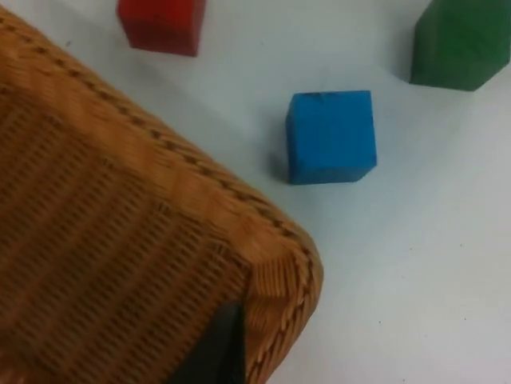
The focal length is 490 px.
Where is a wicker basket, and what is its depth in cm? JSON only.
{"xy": [130, 235], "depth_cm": 32.6}
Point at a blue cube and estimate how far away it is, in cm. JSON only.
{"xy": [329, 124], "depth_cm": 30.3}
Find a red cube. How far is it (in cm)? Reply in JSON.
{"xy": [158, 26], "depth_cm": 32.1}
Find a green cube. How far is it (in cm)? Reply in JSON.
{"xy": [461, 48], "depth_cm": 31.6}
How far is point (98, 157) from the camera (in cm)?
33.4
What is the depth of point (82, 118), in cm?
31.7
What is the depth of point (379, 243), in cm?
34.0
